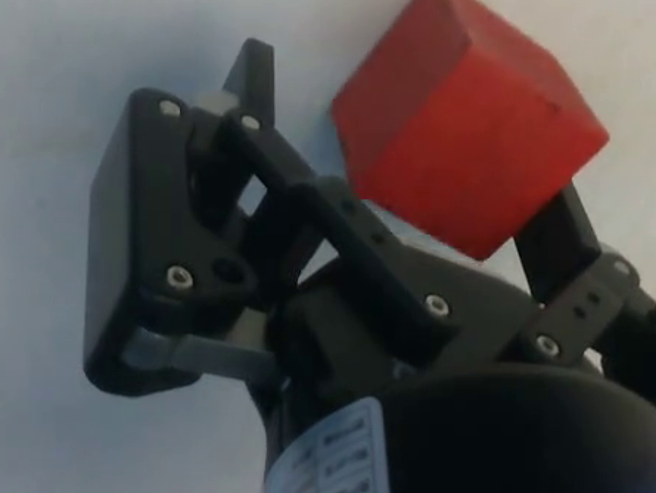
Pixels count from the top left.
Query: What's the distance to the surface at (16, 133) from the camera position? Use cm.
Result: 27.1 cm.
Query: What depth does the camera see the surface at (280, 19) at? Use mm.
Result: 258 mm.
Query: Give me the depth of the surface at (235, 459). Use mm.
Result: 373 mm.
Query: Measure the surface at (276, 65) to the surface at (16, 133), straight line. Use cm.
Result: 8.2 cm.
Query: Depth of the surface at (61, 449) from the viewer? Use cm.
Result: 35.9 cm.
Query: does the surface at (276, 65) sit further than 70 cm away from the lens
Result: No.
